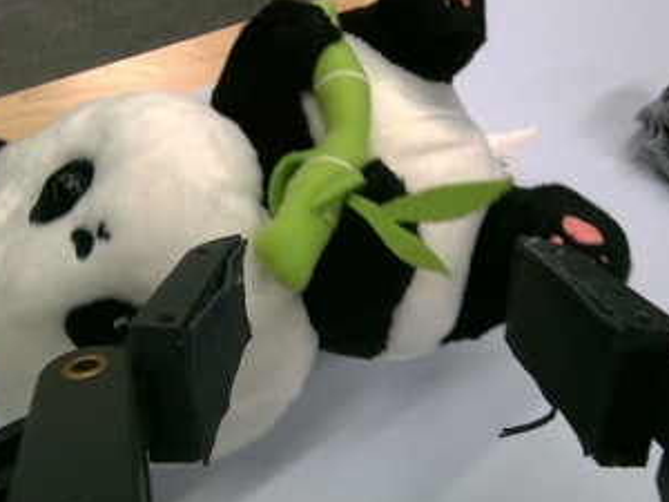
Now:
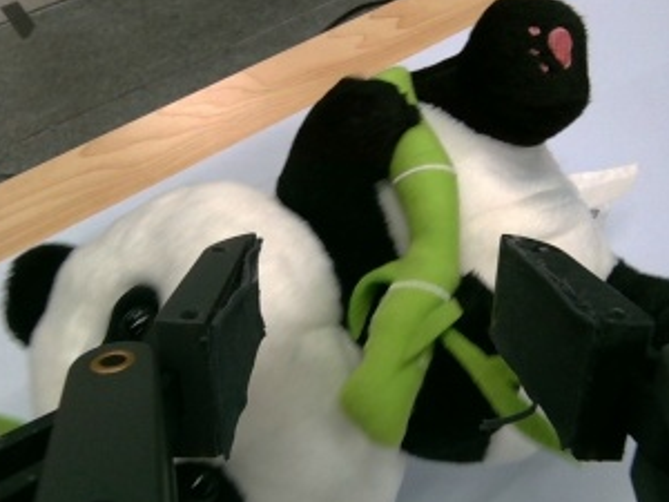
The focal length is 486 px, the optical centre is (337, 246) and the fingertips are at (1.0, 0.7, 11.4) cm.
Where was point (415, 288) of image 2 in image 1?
[326, 161]
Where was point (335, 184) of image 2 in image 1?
[266, 87]
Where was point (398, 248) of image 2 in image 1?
[316, 142]
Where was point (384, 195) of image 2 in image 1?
[307, 103]
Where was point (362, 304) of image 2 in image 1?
[280, 181]
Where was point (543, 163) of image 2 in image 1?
[449, 100]
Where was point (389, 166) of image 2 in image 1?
[312, 74]
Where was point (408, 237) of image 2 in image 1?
[325, 133]
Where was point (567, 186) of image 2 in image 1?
[468, 119]
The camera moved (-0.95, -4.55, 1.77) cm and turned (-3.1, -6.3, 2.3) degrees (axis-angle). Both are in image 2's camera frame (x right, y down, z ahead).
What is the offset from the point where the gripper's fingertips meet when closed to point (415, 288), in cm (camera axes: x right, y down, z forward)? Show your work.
Same point in image 1: (326, 161)
Lens distortion: small
Without the rotation = (326, 161) rotated by (3.1, 6.3, -2.3) degrees = (376, 133)
Disparity in y = 133 − 288 = -155 px
Pixels from centre = 133 − 246 = -113 px
Depth = (focal length × move down − pixels from centre × move ahead) ÷ disparity = (486 × (-4.55) − (-113) × 1.77) ÷ (-155) = (-2211.3 − (-200.01)) ÷ (-155) = -2011.29 ÷ (-155) = 13.0 cm
Right of the camera = (x − centre x) × depth ÷ focal length = (415 − 337) × 13.0 ÷ 486 = 2.1 cm
Down from the camera = (y − centre y) × depth ÷ focal length = (288 − 246) × 13.0 ÷ 486 = 1.1 cm
Offset = (right, down, depth) − fingertips = (2.1, 1.1, 13.0) − (1.0, 0.7, 11.4) = (1.1, 0.4, 1.6) cm
Would the fingertips close on that exact spot? maybe
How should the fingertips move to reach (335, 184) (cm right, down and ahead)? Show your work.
Same point in image 1: (266, 87)
Lens distortion: small
Without the rotation = (266, 87) rotated by (3.1, 6.3, -2.3) degrees = (312, 61)
Disparity in y = 61 − 184 = -123 px
Pixels from centre = 61 − 246 = -185 px
Depth = (focal length × move down − pixels from centre × move ahead) ÷ disparity = (486 × (-4.55) − (-185) × 1.77) ÷ (-123) = (-2211.3 − (-327.45)) ÷ (-123) = -1883.85 ÷ (-123) = 15.3 cm
Right of the camera = (x − centre x) × depth ÷ focal length = (335 − 337) × 15.3 ÷ 486 = -0.1 cm
Down from the camera = (y − centre y) × depth ÷ focal length = (184 − 246) × 15.3 ÷ 486 = -2.0 cm
Offset = (right, down, depth) − fingertips = (-0.1, -2.0, 15.3) − (1.0, 0.7, 11.4) = (-1.1, -2.7, 3.9) cm
Would the fingertips close on that exact spot? no
